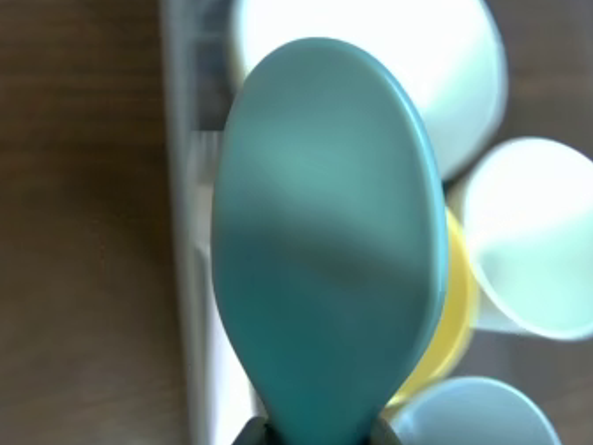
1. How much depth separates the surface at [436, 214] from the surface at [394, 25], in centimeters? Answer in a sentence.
Depth difference is 20.1 cm.
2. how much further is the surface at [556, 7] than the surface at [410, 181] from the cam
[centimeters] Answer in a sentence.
The surface at [556, 7] sits 28.6 cm further back.
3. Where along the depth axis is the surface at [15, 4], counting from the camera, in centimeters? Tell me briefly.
Roughly 26.4 cm.
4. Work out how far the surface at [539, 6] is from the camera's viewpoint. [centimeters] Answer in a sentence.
It's about 35.9 cm away.
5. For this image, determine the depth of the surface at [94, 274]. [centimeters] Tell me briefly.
Close to 24.9 cm.
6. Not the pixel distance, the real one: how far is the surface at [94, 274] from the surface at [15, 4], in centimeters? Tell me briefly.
About 12.9 cm, straight-line.
